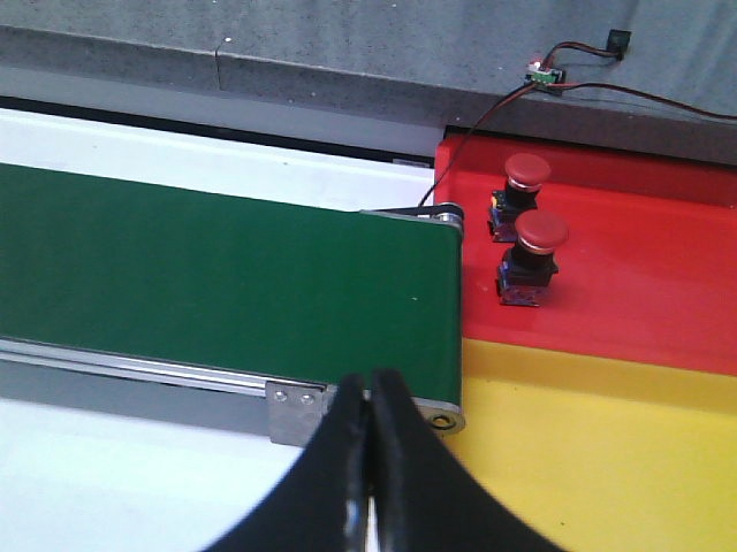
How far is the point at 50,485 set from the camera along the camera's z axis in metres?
0.34

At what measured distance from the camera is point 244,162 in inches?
22.35

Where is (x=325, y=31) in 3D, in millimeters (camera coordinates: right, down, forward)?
(-39, -231, 568)

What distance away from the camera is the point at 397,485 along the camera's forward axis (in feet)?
0.25

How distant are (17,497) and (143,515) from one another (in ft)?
0.24

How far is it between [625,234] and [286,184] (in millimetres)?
323

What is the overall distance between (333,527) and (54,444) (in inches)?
14.09

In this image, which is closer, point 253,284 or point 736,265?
point 253,284

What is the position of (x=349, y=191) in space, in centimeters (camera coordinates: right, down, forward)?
(-1.5, -6.9, 54.9)

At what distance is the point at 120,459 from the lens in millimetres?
353

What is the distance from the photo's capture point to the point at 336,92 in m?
0.53

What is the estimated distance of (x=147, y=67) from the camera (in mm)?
536

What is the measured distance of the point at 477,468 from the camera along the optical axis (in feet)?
1.19

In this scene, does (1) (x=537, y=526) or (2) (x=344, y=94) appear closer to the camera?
(1) (x=537, y=526)

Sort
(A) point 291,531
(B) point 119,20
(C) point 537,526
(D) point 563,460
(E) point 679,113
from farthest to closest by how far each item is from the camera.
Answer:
1. (B) point 119,20
2. (E) point 679,113
3. (D) point 563,460
4. (C) point 537,526
5. (A) point 291,531

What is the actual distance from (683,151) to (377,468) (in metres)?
0.54

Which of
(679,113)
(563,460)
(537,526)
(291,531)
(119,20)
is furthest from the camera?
(119,20)

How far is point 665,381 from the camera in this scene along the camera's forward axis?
394 mm

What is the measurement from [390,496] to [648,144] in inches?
21.01

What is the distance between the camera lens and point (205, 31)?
1.792 ft

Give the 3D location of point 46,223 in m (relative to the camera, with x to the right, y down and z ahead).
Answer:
(-0.216, -0.027, 0.389)

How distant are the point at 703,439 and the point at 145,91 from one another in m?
0.56

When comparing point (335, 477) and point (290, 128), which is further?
point (290, 128)
